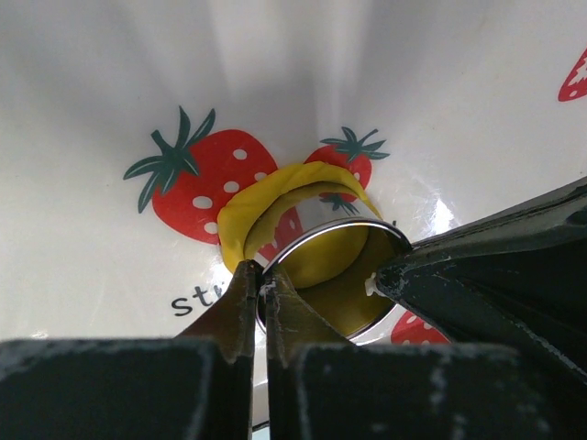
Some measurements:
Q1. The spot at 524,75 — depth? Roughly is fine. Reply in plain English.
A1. I'd say 159 mm.

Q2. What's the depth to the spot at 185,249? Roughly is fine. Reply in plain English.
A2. The camera is 153 mm from the spot at 185,249.

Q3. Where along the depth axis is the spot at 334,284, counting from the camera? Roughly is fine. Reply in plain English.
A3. 174 mm or so.

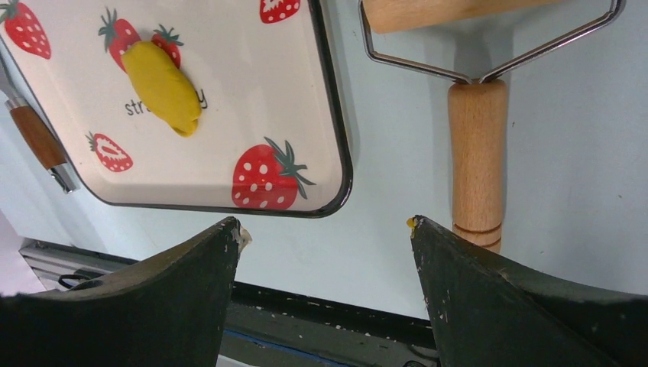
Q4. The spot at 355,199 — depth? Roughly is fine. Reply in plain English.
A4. I'd say 258 mm.

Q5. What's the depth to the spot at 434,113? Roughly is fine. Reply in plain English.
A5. The camera is 203 mm from the spot at 434,113.

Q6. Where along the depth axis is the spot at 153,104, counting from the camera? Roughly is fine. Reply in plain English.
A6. 289 mm or so.

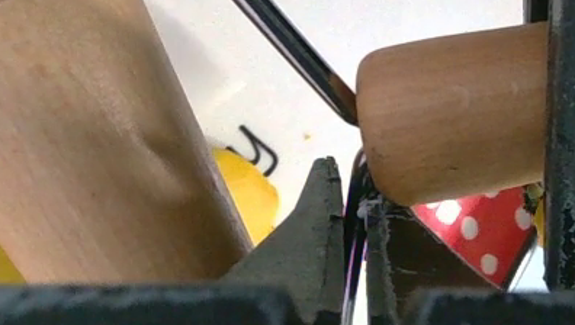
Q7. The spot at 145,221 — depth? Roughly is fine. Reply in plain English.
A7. I'd say 108 mm.

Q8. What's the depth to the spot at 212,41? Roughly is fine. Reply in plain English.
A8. The camera is 168 mm from the spot at 212,41.

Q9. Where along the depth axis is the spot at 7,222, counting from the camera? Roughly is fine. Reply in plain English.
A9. 107 mm or so.

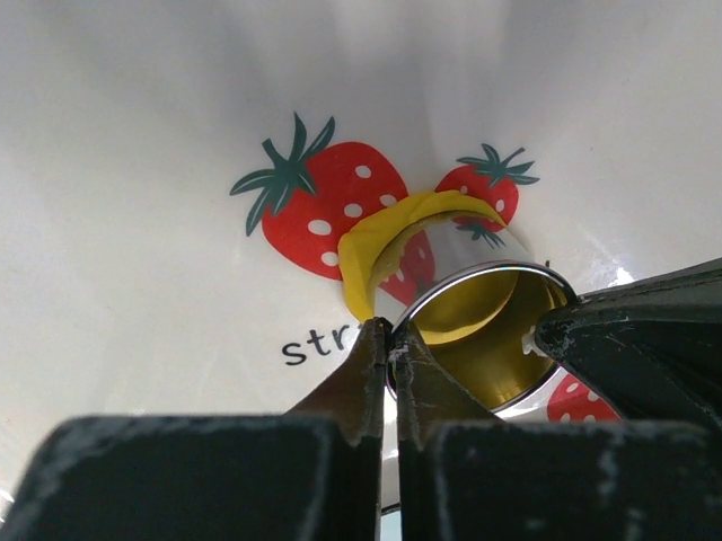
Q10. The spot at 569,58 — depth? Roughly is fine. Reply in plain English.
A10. I'd say 140 mm.

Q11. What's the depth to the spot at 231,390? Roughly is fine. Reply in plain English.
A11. The camera is 190 mm from the spot at 231,390.

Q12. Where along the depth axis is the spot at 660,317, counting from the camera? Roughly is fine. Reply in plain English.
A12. 105 mm or so.

